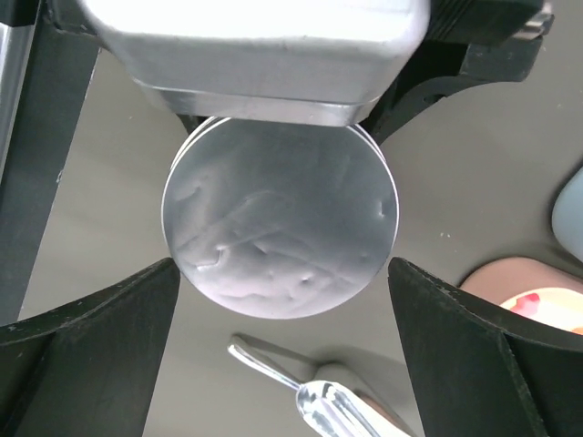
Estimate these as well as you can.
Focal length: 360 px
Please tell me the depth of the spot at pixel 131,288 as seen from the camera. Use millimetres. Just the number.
109

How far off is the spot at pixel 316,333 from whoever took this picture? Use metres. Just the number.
0.285

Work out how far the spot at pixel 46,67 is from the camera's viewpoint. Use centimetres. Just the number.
20.1

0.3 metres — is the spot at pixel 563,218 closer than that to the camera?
yes

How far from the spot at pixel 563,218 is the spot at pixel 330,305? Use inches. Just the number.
7.2

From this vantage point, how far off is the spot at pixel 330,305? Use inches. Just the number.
5.5

